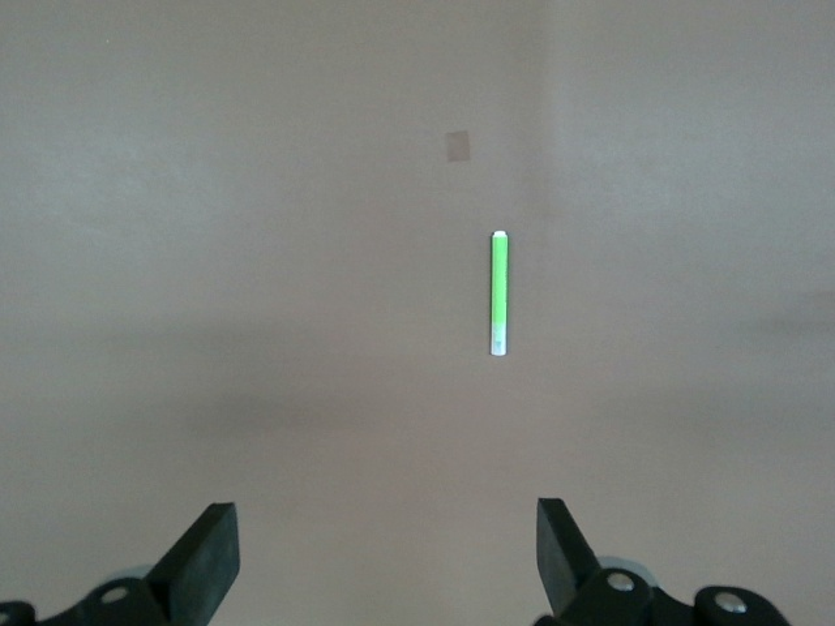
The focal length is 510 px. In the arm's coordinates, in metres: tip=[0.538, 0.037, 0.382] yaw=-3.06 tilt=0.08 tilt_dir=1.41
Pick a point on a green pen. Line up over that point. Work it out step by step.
Green pen: at (500, 238)
Spot straight below the gripper: (418, 317)
Offset right in the image ≈ 0.087 m
Offset up in the image ≈ 0.084 m
Image right, in the arm's axes = (cos(yaw), sin(yaw)) = (cos(-3.06), sin(-3.06)) = (-0.997, -0.082)
Image up, in the arm's axes = (-sin(yaw), cos(yaw)) = (0.082, -0.997)
Move = offset right × image right + offset up × image up = 0.087 × (-0.997, -0.082) + 0.084 × (0.082, -0.997) = (-0.080, -0.091) m
Goal = tip + move = (0.538, 0.037) + (-0.080, -0.091) = (0.458, -0.054) m
Length of the move = √((-0.080)² + (-0.091)²) = 0.121 m
Lined up already (within 0.02 m)? 0.121 ≥ 0.02, so no
